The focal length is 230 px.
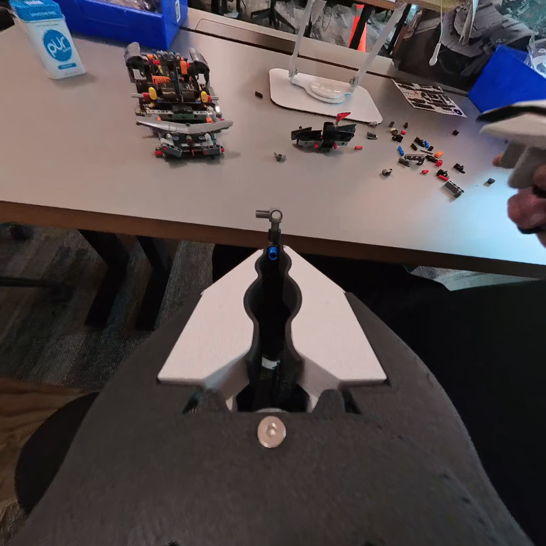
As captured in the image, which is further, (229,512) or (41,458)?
(41,458)

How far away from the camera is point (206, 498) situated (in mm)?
41

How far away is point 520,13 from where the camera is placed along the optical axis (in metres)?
0.531

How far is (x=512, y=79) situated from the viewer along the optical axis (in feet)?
1.673

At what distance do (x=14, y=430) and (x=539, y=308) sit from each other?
69.0cm

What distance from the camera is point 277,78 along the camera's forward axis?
47.1 cm

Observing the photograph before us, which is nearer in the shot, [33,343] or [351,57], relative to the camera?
[351,57]

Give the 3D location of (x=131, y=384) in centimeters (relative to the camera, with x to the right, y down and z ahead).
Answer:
(-3.8, 3.0, 6.2)

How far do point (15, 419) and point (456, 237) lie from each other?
71.7cm

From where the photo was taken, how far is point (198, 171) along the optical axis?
0.290 m

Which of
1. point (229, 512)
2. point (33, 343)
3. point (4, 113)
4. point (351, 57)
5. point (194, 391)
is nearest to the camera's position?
point (229, 512)

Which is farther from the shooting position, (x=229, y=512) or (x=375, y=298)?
(x=375, y=298)

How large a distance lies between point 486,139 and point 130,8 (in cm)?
74.7

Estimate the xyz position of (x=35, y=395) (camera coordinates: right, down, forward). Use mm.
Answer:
(-410, 211, 396)

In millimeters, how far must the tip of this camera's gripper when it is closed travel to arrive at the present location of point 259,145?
263

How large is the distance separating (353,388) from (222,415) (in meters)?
0.035

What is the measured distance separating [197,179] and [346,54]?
69.0 centimetres

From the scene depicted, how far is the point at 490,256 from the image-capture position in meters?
0.302

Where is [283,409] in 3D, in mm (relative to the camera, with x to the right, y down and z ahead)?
(11, 133, 223)

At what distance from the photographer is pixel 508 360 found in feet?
0.574

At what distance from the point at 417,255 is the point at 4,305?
52.24 inches

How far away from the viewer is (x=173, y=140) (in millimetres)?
291

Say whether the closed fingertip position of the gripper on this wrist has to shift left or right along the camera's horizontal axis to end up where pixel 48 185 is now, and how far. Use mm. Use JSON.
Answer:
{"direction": "left", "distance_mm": 235}

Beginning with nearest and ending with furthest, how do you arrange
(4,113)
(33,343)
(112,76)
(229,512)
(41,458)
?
(229,512) < (41,458) < (4,113) < (112,76) < (33,343)

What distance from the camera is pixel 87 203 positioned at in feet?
0.776

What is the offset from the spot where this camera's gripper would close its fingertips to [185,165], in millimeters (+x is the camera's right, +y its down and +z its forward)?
(-112, -122, 141)

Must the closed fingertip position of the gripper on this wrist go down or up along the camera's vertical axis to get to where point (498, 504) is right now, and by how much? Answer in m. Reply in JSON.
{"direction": "down", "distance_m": 0.059}
